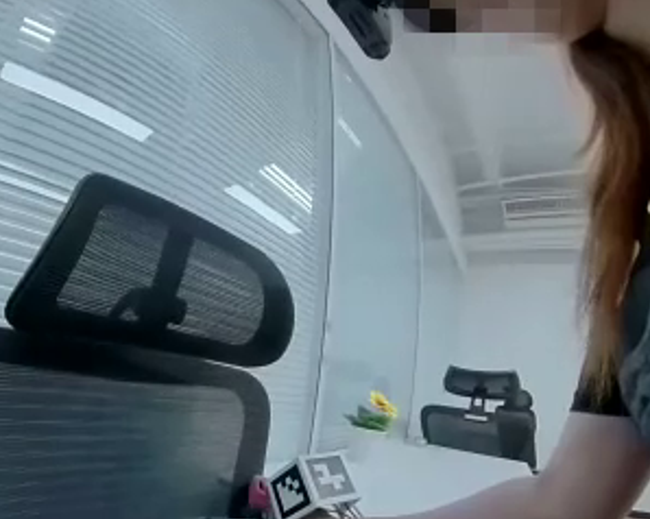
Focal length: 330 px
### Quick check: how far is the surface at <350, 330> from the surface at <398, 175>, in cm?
104.4 cm

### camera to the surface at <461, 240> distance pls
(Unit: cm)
373.3 cm

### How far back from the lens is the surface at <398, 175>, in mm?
1843 mm

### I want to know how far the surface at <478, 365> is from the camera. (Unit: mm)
3651 mm

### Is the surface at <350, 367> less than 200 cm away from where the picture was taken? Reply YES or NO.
YES

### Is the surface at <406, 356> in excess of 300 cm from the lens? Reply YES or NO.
NO

